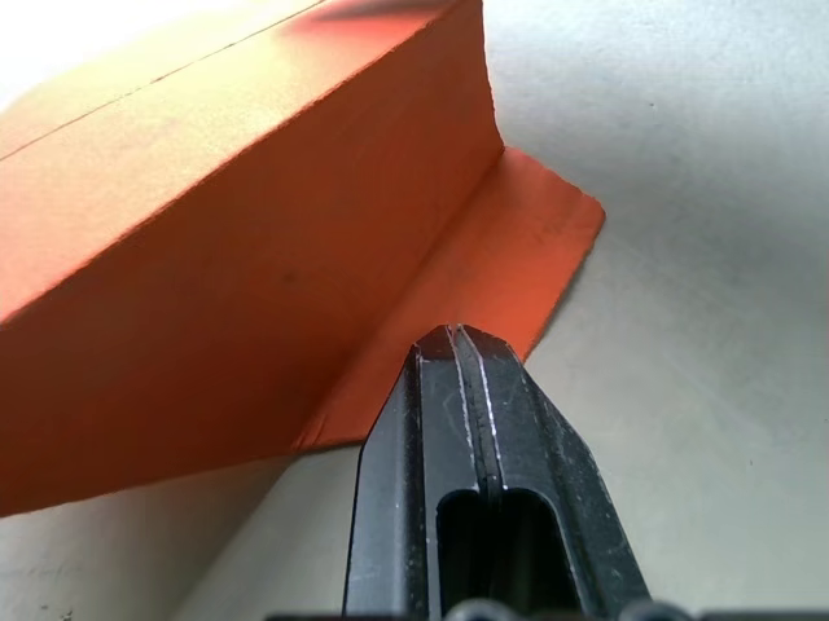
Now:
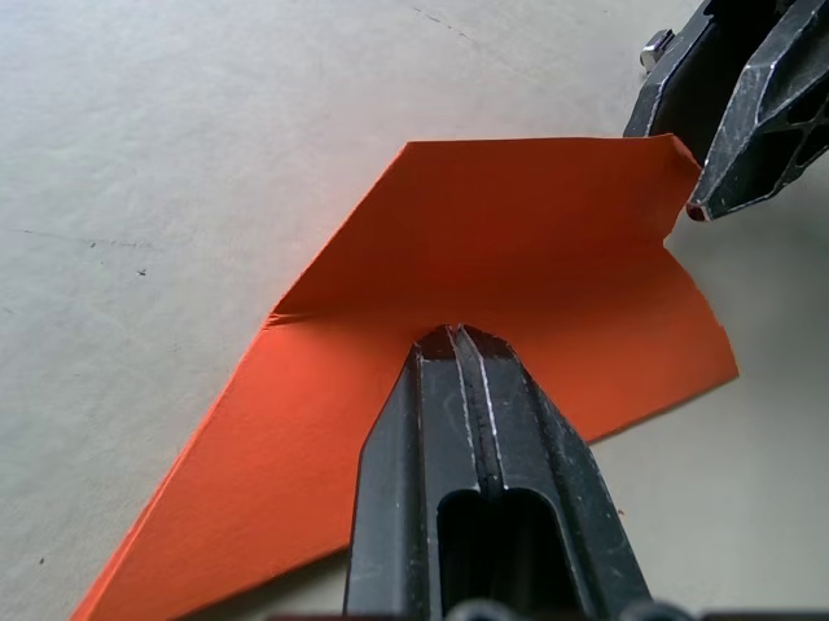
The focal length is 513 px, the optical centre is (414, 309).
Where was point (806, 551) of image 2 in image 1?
out of view
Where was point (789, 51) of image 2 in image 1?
out of view
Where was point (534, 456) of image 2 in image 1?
on the gripper
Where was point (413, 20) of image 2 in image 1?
hidden
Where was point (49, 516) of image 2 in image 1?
out of view
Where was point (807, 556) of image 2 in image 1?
out of view
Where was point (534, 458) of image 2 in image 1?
on the gripper
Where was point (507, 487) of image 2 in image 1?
on the gripper
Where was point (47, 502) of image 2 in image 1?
out of view
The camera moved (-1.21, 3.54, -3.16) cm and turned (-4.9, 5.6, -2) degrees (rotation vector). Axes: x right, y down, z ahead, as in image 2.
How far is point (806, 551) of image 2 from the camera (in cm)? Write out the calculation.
Match in image 1: out of view, so can't triangulate
Depth by eye ≈ 11.2 cm
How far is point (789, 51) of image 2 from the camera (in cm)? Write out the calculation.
Match in image 1: out of view, so can't triangulate
Depth by eye ≈ 10.6 cm
